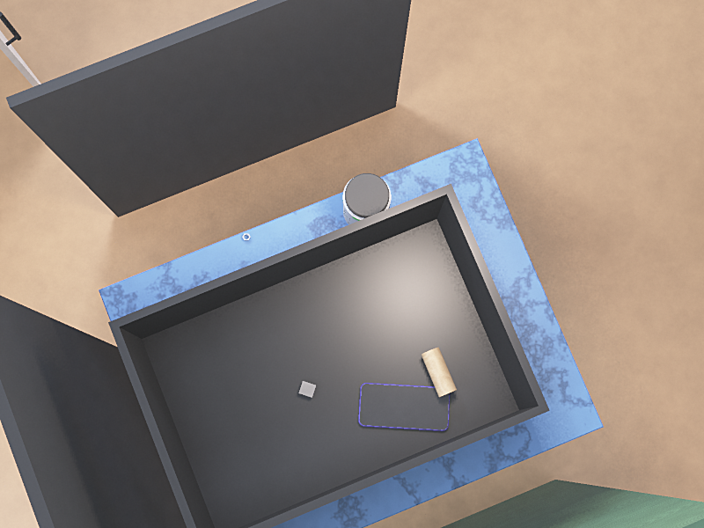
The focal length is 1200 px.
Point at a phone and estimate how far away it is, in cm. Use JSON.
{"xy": [403, 407], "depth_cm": 211.8}
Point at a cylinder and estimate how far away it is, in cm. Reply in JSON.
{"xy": [438, 371], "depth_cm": 209.4}
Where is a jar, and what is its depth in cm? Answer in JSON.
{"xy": [365, 197], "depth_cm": 204.2}
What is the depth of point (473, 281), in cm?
204.7
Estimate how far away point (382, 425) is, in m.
2.113
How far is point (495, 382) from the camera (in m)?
2.133
